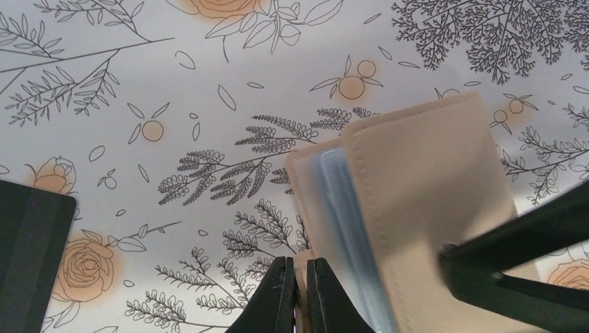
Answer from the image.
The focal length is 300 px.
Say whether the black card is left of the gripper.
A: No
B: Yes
B
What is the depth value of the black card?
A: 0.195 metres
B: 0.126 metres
B
